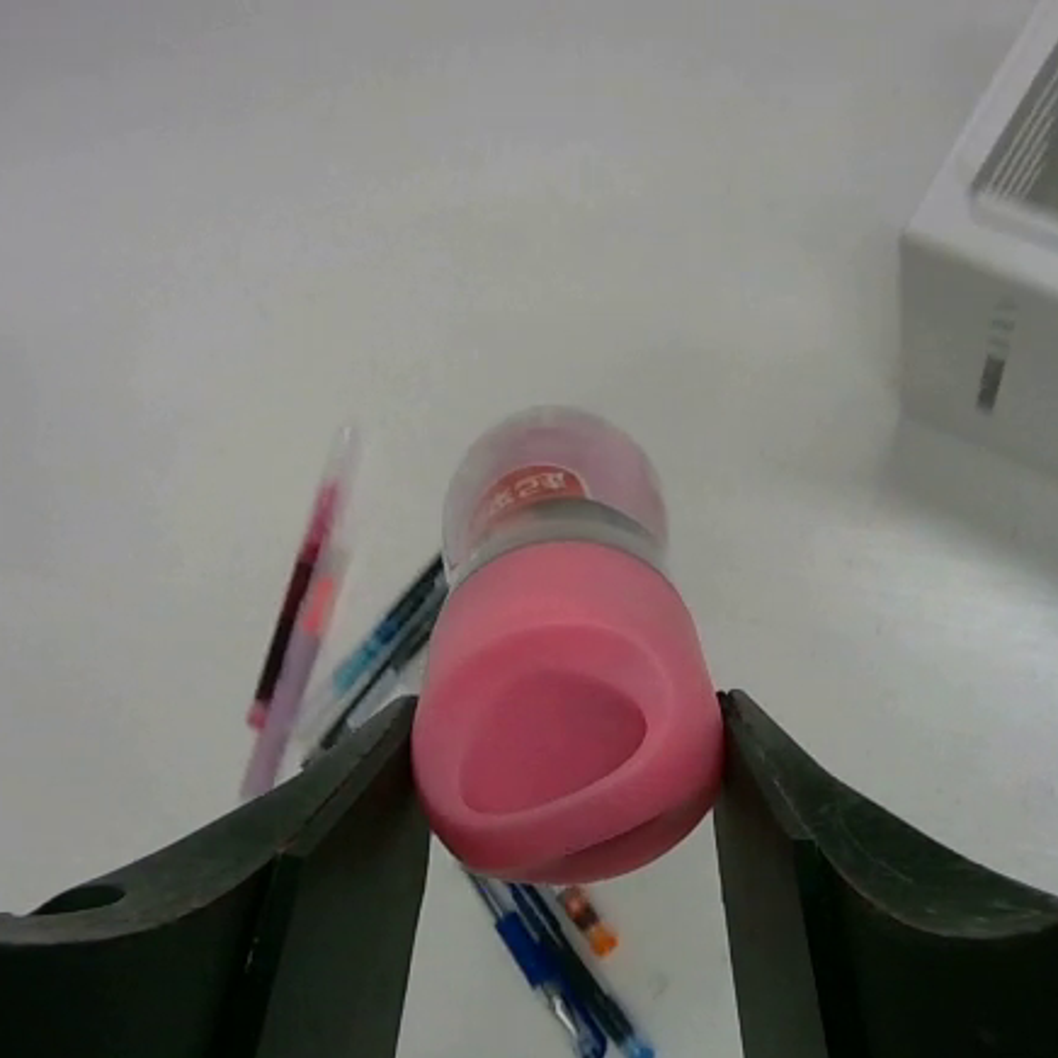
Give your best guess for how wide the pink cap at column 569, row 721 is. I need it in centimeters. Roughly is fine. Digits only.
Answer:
4
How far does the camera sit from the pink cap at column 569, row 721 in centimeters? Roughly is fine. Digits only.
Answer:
12
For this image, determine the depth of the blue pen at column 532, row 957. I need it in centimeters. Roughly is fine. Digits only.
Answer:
36
